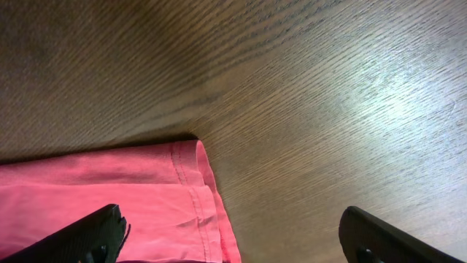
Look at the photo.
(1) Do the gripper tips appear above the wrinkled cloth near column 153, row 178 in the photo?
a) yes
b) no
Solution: b
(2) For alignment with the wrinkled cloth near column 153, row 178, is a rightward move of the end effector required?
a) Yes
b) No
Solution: b
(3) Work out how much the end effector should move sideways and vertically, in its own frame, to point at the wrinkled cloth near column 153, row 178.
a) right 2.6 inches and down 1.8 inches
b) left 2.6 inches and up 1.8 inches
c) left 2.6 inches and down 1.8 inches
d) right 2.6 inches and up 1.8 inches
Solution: c
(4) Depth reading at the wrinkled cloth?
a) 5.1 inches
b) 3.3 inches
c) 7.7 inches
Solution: c
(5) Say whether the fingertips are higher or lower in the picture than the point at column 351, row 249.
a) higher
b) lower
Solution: a
